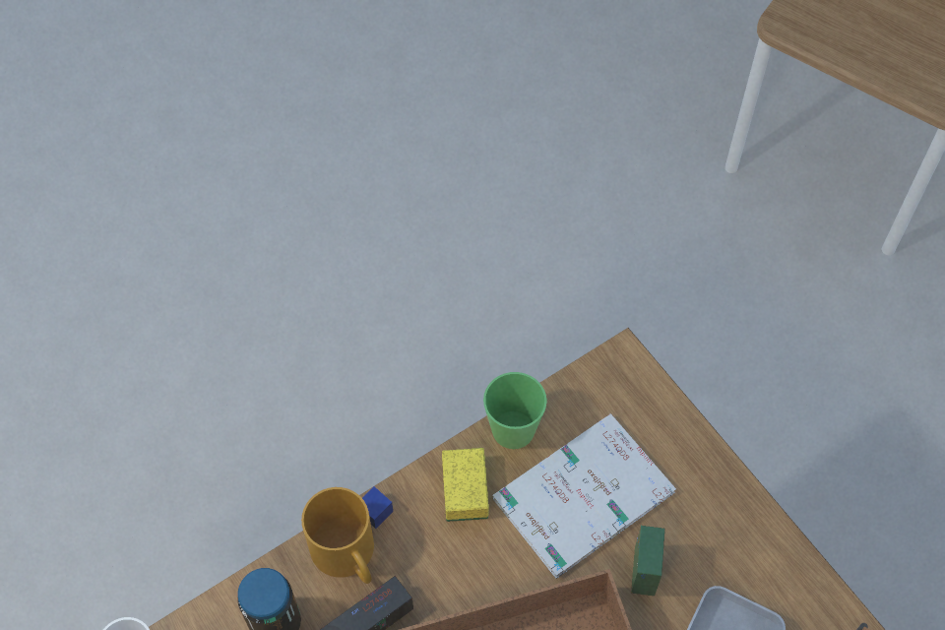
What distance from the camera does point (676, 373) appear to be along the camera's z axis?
9.251 feet

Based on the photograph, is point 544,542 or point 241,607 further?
point 544,542

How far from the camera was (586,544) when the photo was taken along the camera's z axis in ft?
6.153

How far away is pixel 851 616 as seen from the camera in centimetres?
184.0

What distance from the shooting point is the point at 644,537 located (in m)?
1.807

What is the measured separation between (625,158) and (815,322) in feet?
1.825

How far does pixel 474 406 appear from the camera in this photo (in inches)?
109.61

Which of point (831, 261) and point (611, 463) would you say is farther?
point (831, 261)

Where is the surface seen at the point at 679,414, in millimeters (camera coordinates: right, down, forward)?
(295, 142, 1986)

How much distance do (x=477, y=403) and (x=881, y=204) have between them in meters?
1.000

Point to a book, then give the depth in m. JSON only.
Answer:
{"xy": [583, 495], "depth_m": 1.911}

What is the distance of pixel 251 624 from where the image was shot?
1.747 m

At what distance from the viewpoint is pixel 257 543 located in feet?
8.665

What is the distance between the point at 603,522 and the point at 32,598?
1240mm

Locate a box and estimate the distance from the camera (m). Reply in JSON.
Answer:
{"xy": [648, 560], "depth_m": 1.792}

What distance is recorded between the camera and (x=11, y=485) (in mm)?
2700

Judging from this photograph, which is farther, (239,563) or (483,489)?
(239,563)

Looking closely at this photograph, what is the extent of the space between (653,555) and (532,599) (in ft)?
0.546

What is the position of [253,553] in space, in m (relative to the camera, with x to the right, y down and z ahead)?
(-0.414, 0.451, 2.631)
